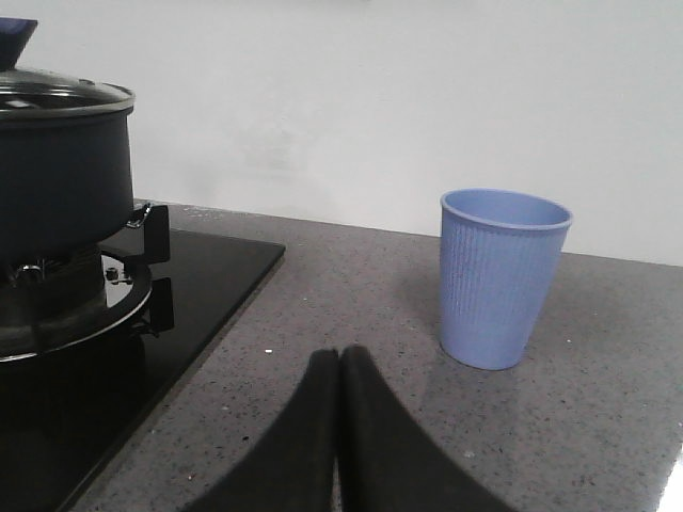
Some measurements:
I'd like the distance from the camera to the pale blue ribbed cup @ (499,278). Close to 31.3 cm.
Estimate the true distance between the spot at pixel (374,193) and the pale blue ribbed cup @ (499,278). Somewhere around 29.1 cm.
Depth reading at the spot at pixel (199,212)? About 60.7 cm from the camera.
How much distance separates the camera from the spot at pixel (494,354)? Close to 34.2 cm.
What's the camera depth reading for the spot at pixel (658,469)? I'd estimate 27.8 cm.
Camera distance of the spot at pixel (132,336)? It's roughly 35.1 cm from the lens.
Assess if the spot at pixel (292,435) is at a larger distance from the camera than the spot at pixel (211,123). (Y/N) N
